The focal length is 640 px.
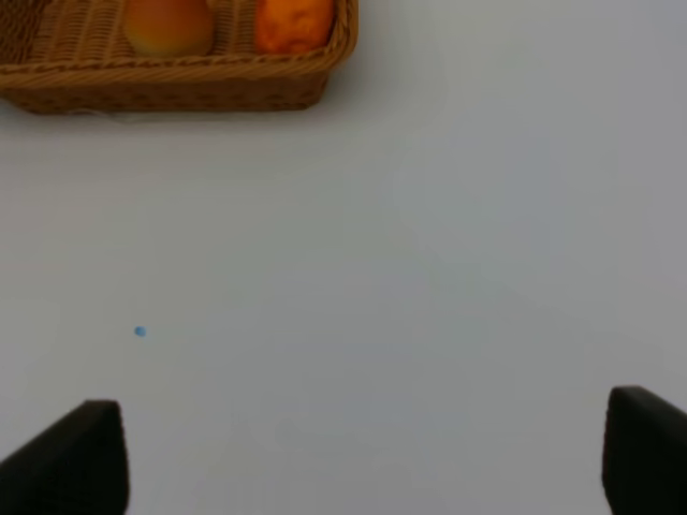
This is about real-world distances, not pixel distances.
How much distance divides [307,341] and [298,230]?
0.084m

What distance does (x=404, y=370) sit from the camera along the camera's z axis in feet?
1.256

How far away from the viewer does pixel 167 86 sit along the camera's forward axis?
17.71 inches

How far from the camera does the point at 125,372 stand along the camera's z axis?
0.388 metres

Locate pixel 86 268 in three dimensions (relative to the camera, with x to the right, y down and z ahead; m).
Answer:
(-0.168, 0.004, 0.428)

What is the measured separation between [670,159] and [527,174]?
10.1cm

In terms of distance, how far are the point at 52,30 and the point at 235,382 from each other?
347 millimetres

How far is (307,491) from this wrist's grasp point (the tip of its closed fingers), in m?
0.248

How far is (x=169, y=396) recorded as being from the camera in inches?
14.95

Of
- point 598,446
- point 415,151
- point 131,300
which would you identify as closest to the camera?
point 598,446

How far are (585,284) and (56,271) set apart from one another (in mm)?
340

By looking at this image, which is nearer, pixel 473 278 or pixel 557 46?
pixel 473 278

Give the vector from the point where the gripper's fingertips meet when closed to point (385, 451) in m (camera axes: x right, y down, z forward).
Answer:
(0.020, 0.074, 0.239)

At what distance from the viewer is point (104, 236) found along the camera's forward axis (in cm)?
44.1

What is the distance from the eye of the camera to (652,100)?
49.1 cm

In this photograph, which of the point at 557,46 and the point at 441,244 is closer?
the point at 441,244

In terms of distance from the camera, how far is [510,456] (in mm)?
354

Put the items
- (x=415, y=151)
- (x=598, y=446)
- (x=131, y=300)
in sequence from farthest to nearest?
(x=415, y=151), (x=131, y=300), (x=598, y=446)

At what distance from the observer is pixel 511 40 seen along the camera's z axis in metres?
0.532

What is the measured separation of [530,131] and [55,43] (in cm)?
38.0

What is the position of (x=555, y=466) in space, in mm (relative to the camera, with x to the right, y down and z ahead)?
(115, 110, 351)

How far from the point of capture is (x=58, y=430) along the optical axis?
4.07 inches

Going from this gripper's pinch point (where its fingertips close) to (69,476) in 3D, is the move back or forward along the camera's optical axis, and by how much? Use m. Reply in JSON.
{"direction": "back", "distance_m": 0.021}

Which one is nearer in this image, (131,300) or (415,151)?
(131,300)

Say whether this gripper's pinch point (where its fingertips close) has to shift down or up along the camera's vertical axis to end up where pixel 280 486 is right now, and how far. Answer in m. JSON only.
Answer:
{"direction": "down", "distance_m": 0.090}

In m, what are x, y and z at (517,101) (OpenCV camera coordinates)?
(0.134, -0.122, 0.495)

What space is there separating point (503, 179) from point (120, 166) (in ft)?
0.903
